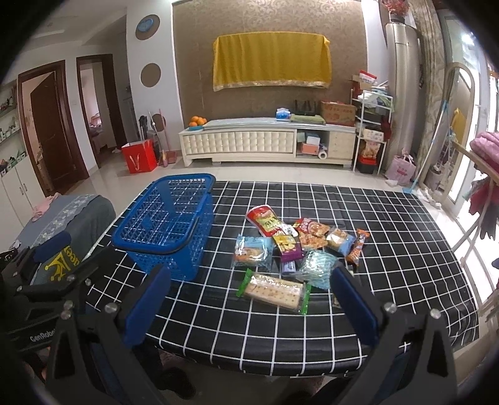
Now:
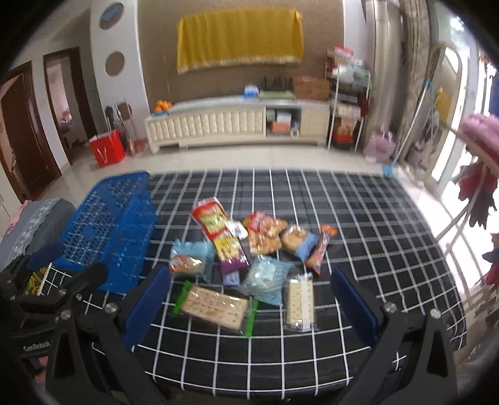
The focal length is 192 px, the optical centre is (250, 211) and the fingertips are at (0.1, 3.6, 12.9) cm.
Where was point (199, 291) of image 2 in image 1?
[260, 277]
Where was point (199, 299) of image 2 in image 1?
[261, 284]
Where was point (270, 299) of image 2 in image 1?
[321, 284]
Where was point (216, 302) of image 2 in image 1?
[277, 285]
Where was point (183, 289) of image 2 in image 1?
[245, 275]
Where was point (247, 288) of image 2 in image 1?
[304, 274]
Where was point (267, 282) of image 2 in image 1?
[321, 268]
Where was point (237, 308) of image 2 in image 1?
[295, 290]
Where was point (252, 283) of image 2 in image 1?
[308, 270]
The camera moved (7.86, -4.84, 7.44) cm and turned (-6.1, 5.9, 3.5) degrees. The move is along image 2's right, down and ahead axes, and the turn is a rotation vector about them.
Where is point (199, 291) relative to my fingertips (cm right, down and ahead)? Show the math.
Same point in image 1: (260, 277)
Lens distortion: too large to triangulate
Estimated depth ≈ 30.5 cm
Right of the camera ≈ -8.9 cm
Down from the camera ≈ 14.0 cm
Offset = (right, down, depth) - fingertips = (-8.9, 14.0, 30.5) - (0.1, 3.6, 12.9) = (-9.0, 10.4, 17.6) cm
Between the fingers? no
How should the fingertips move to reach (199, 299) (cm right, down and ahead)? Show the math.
Same point in image 1: (261, 284)
Lens distortion: too large to triangulate
Estimated depth ≈ 29.4 cm
Right of the camera ≈ -8.7 cm
Down from the camera ≈ 15.1 cm
Offset = (right, down, depth) - fingertips = (-8.7, 15.1, 29.4) - (0.1, 3.6, 12.9) = (-8.8, 11.5, 16.5) cm
Between the fingers? no
